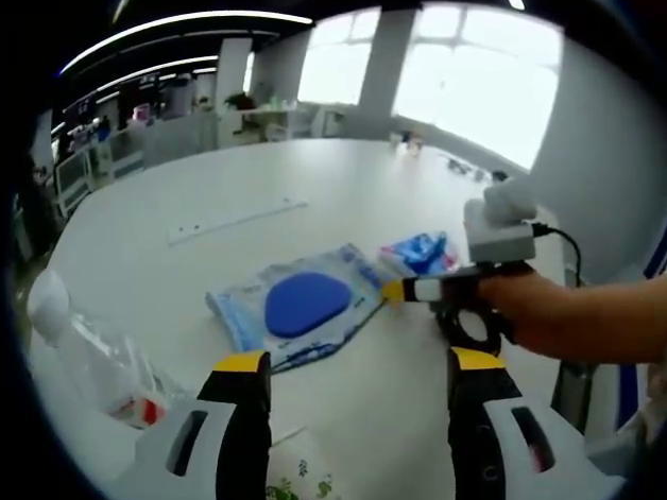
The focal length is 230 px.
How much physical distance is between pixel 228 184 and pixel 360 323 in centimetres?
47.8

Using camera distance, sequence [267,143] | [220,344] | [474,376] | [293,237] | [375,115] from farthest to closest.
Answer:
[375,115]
[267,143]
[293,237]
[220,344]
[474,376]

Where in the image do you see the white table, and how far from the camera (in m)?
(309, 187), 0.541 m

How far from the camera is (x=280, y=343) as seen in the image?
21.6 cm

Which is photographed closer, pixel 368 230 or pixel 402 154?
pixel 368 230

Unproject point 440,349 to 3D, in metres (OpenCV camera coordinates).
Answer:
(0.128, 0.122, 0.233)

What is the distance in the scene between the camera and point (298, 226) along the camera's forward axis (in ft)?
1.316

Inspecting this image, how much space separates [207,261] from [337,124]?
2.745m

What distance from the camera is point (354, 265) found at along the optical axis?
0.315 metres

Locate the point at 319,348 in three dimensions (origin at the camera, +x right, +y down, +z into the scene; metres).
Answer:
(-0.016, 0.101, 0.217)

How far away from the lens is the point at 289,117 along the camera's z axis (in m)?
2.443

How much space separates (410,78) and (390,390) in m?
2.945

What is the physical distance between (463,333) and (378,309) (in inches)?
4.58

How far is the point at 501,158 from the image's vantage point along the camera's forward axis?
158.4 cm

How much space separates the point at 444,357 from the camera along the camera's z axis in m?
0.225

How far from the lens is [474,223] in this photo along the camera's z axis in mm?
169

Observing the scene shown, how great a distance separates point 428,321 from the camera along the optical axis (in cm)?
26.8

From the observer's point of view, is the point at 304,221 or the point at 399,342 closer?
the point at 399,342
